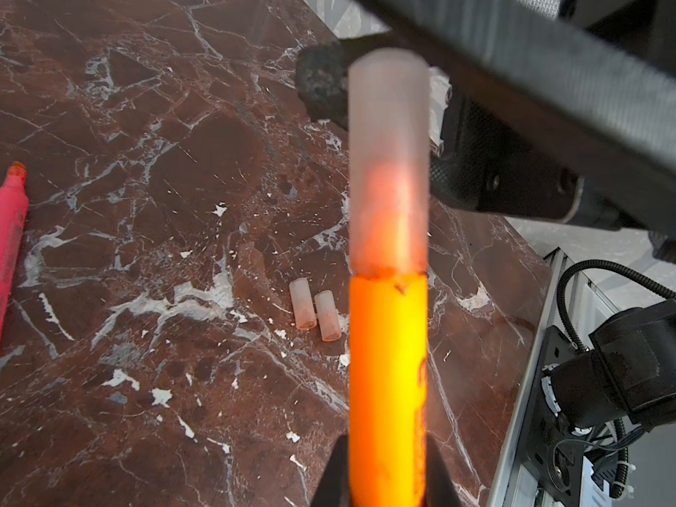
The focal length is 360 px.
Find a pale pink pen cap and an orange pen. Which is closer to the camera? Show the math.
Pale pink pen cap: pixel (299, 286), depth ≈ 28.8 cm
Orange pen: pixel (374, 462), depth ≈ 6.0 cm
Comparison: 6.0 < 28.8
Closer: orange pen
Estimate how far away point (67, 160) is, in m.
0.25
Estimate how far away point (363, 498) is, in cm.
6.1
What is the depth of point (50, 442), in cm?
17.3
